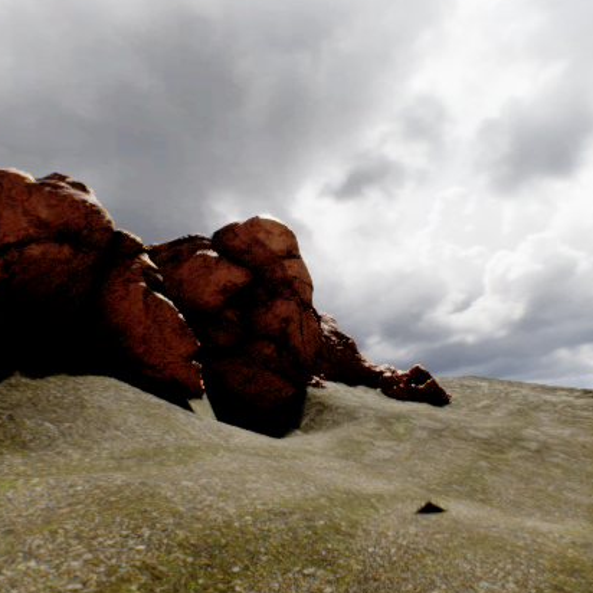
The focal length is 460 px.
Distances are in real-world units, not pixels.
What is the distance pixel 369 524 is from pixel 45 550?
353 centimetres

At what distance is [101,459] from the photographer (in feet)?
23.7

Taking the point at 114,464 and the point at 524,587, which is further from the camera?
the point at 114,464

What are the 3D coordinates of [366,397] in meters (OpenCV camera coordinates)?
(3.00, 4.33, 18.83)

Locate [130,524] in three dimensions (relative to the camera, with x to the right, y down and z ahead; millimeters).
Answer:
(-1720, 2430, 4949)

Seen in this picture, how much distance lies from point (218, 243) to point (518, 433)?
1539cm

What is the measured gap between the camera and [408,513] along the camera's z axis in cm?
647

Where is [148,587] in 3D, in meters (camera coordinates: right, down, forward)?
(-1.27, 2.57, 4.05)

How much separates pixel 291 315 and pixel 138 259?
863 centimetres

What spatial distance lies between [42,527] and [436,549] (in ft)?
14.2

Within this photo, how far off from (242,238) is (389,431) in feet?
39.0

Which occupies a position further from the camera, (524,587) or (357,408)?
(357,408)

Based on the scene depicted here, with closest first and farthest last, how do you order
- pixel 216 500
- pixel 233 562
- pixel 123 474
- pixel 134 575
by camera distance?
pixel 134 575 → pixel 233 562 → pixel 216 500 → pixel 123 474

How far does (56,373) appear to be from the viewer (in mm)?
9609

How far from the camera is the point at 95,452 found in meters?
7.58

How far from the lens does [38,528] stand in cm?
473

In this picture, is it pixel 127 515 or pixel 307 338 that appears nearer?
pixel 127 515

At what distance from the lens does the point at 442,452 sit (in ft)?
42.2

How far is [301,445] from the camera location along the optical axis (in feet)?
39.6

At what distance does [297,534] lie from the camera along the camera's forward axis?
5.15 meters

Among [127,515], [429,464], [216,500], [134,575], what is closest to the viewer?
[134,575]

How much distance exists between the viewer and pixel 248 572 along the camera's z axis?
4.45m

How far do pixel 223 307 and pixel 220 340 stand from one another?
1.78m
